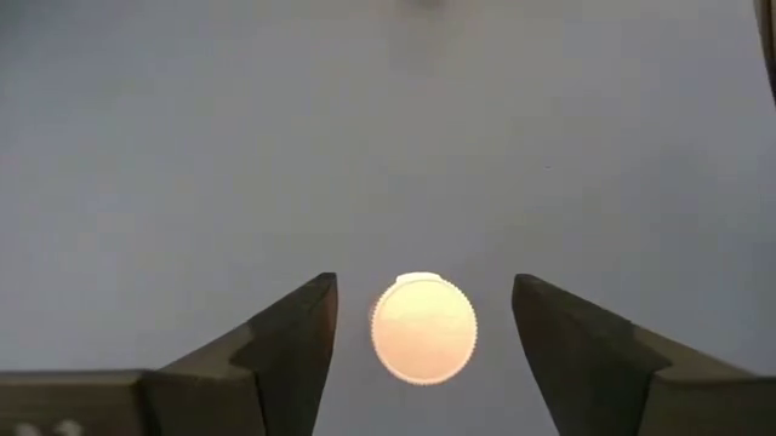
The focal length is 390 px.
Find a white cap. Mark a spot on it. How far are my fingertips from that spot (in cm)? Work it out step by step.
Where the fingertips would meet: at (428, 290), depth ≈ 11.0 cm
White cap: at (424, 319), depth ≈ 9.6 cm
Ahead = object depth − fingertip depth = 9.6 − 11.0 = -1.4 cm
Right of the fingertips ≈ -0.2 cm
Down from the fingertips ≈ 0.5 cm
Distance = √(ahead² + right² + down²) = √((-1.4)² + (-0.2)² + 0.5²) = 1.5 cm
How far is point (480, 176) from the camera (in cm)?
17.2
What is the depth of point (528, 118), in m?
0.180
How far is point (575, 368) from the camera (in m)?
0.076
